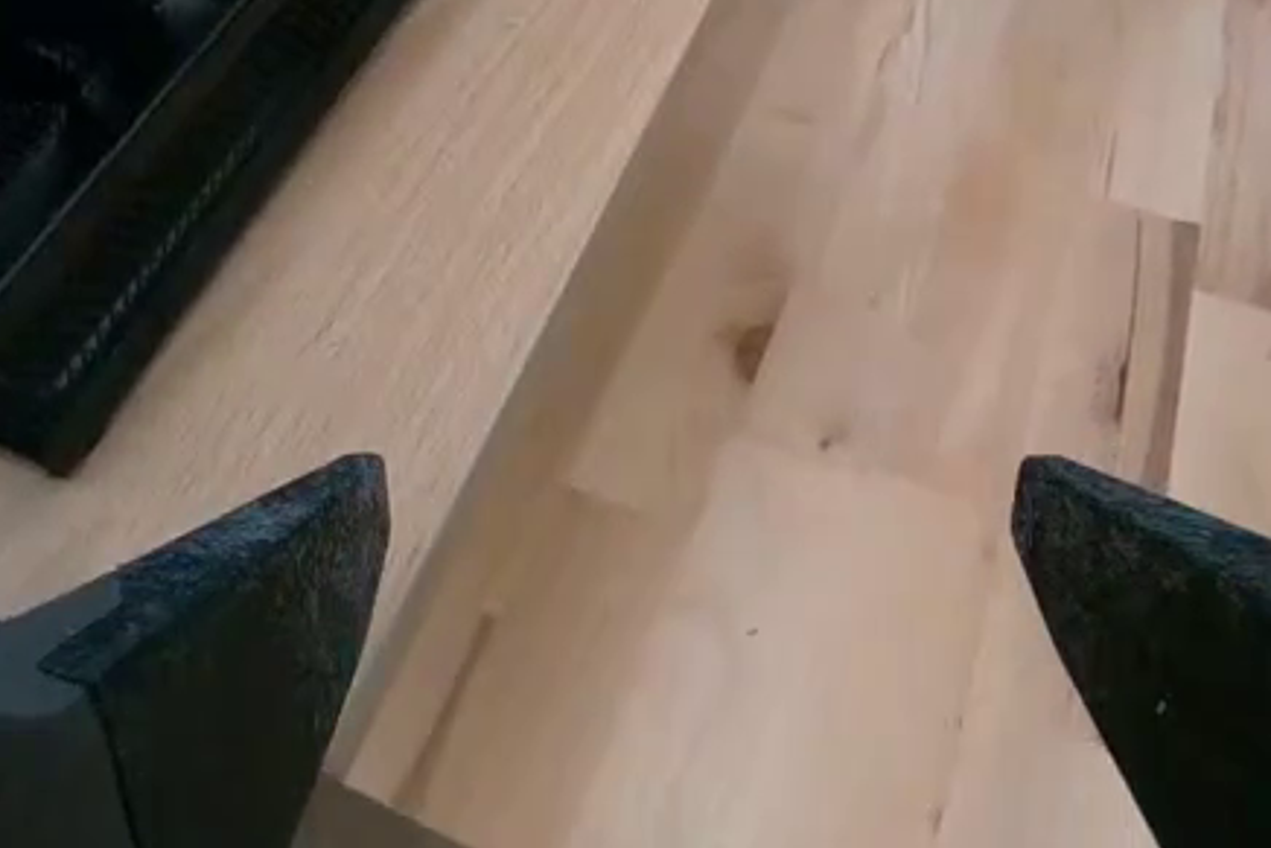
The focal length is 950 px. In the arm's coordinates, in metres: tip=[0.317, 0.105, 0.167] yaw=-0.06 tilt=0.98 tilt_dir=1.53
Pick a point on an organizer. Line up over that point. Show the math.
Organizer: at (18, 74)
Going straight down, the gripper lands at: (689, 790)
Offset right in the image ≈ -0.122 m
Offset up in the image ≈ 0.093 m
Image right, in the arm's axes = (cos(yaw), sin(yaw)) = (cos(-0.06), sin(-0.06)) = (0.998, -0.060)
Image up, in the arm's axes = (-sin(yaw), cos(yaw)) = (0.060, 0.998)
Move = offset right × image right + offset up × image up = -0.122 × (0.998, -0.060) + 0.093 × (0.060, 0.998) = (-0.116, 0.100) m
Target = tip + move = (0.317, 0.105) + (-0.116, 0.100) = (0.201, 0.205) m
Distance to move = √((-0.116)² + 0.100²) = 0.153 m
Already lined up (within 0.02 m)? 0.153 ≥ 0.02, so no
